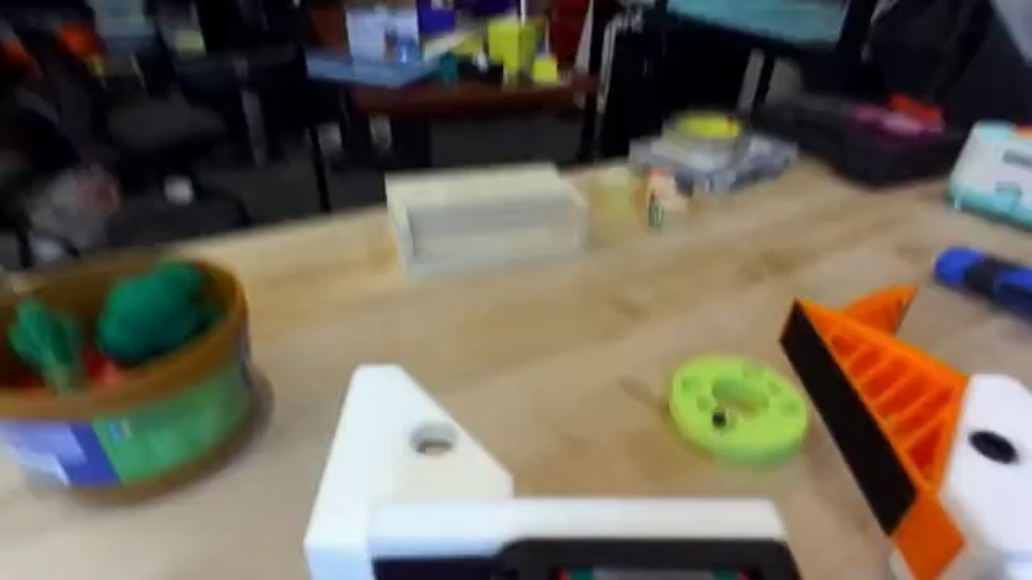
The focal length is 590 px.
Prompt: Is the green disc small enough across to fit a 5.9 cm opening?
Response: nope

